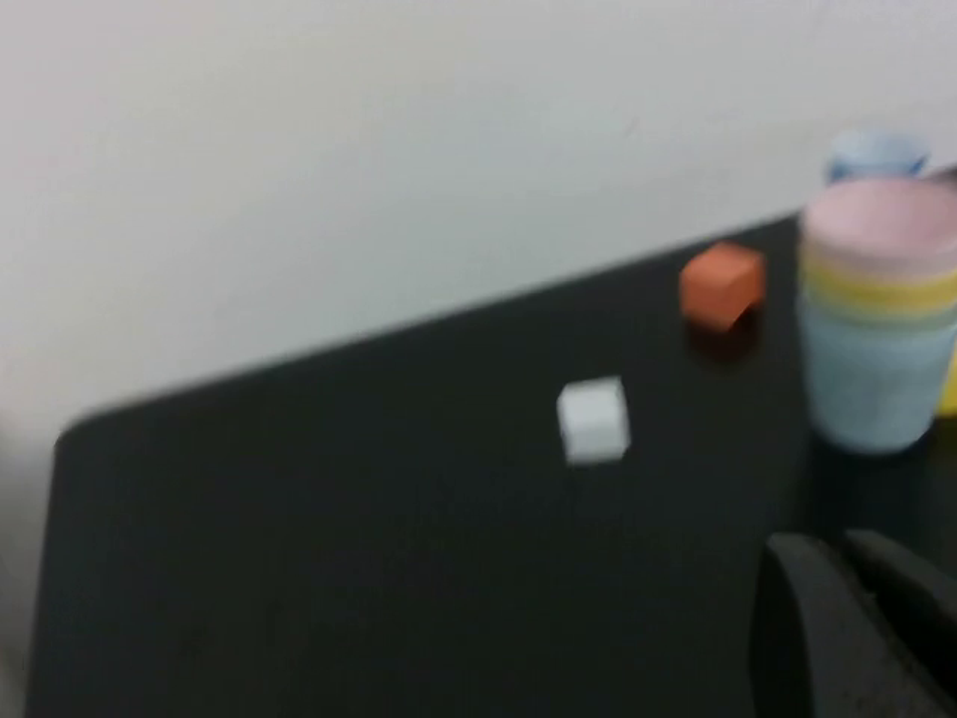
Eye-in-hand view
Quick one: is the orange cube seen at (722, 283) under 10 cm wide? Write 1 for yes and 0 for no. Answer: 1
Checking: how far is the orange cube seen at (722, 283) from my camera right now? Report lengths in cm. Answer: ~60.5 cm
